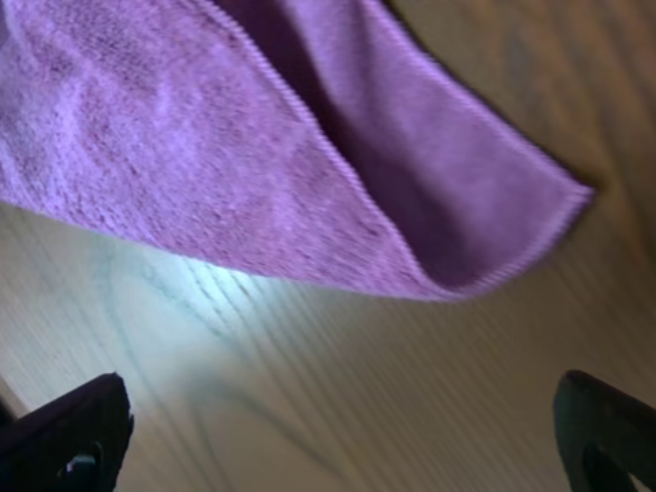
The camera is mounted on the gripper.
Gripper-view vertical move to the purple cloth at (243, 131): Up
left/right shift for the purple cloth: Left: 4.0cm
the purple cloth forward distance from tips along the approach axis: 12.2cm
